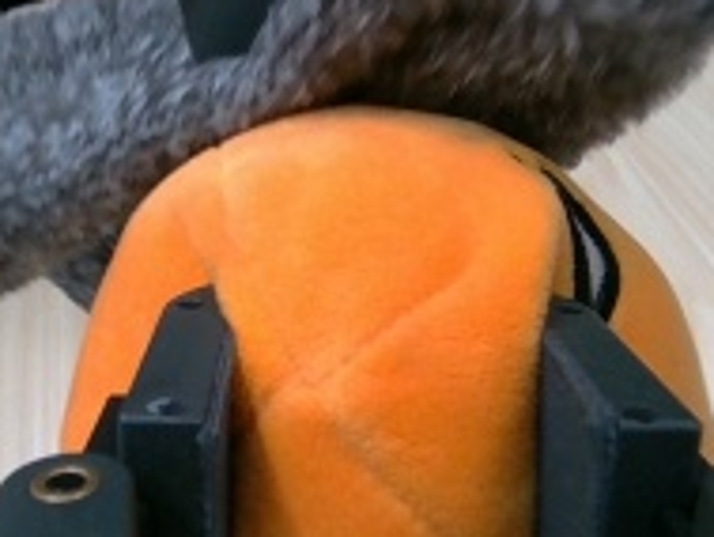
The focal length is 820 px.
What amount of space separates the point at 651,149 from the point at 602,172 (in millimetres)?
28

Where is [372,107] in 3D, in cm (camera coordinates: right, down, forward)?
(0.2, -2.4, 12.5)

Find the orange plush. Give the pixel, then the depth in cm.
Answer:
[360,346], 8.6 cm

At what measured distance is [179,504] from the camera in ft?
0.226

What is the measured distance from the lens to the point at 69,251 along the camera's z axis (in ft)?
0.456

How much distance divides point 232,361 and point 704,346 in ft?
0.748

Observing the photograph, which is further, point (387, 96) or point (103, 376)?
point (387, 96)

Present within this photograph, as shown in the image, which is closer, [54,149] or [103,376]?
[103,376]

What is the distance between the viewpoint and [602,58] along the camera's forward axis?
124 mm

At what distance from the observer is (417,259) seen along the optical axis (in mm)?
91

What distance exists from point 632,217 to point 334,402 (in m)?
0.265

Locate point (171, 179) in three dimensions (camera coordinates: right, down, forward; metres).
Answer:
(-0.029, -0.014, 0.127)

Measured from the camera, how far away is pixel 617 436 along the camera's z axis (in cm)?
7.1

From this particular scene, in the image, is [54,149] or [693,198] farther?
[693,198]

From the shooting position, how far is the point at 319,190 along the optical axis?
0.310 feet

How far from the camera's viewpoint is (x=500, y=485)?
8.5cm

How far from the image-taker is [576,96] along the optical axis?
0.127 m
